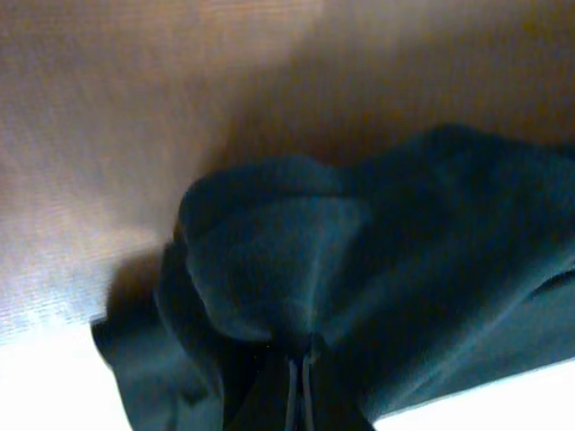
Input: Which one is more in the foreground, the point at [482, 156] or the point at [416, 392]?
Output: the point at [482, 156]
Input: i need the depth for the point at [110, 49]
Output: 6.9 inches
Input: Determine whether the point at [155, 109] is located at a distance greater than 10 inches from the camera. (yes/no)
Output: no
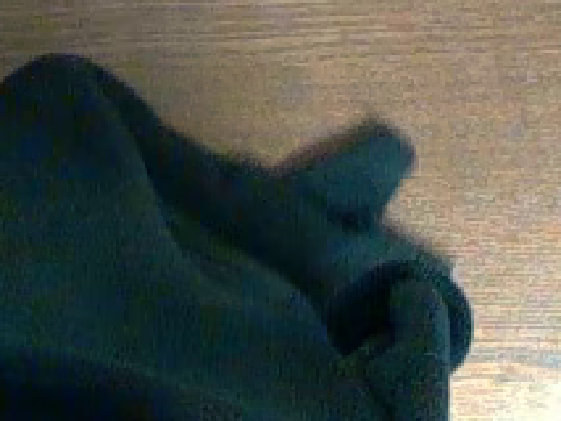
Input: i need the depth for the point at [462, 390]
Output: 16.8 inches
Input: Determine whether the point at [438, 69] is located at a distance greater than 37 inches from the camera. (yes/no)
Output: no
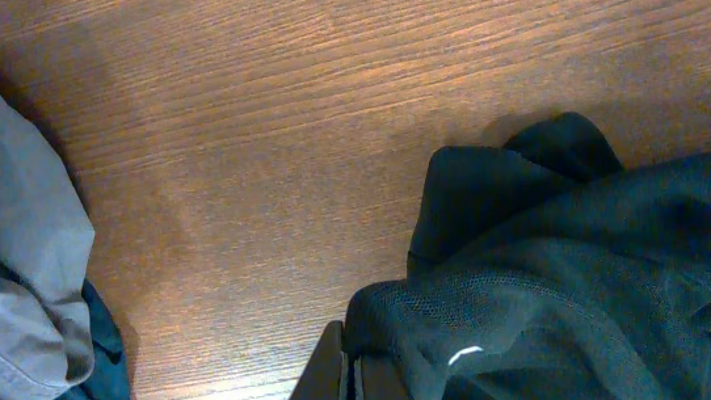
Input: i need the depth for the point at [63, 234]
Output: 9.7 inches
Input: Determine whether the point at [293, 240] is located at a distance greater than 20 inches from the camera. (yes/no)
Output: no
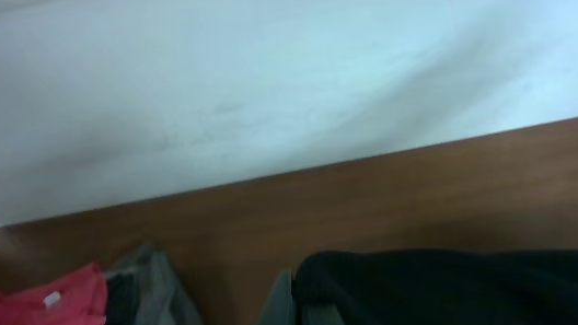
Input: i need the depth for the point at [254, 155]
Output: 23.7 inches
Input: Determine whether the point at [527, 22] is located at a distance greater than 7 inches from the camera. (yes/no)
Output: yes
